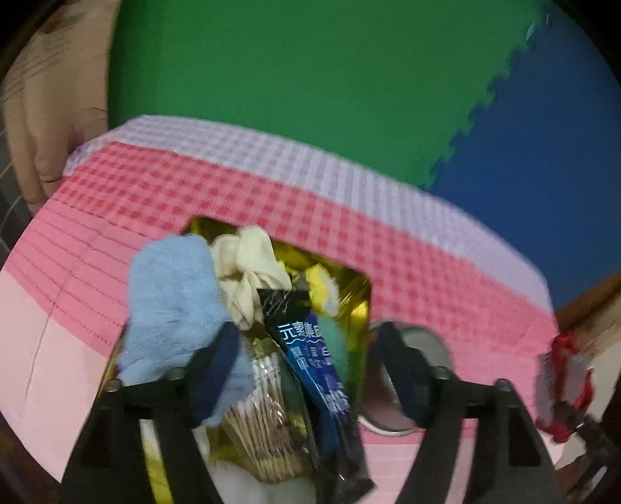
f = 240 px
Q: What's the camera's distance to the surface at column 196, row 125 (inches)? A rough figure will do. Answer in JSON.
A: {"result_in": 14}
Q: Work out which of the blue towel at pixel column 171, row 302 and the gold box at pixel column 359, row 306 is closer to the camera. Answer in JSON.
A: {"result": "blue towel"}
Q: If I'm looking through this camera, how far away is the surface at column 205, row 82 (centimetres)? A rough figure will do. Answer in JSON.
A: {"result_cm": 33}
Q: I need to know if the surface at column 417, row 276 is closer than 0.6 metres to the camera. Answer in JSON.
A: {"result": true}
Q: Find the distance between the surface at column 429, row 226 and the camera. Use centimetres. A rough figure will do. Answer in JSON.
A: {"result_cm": 39}
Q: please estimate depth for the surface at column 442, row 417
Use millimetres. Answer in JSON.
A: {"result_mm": 52}
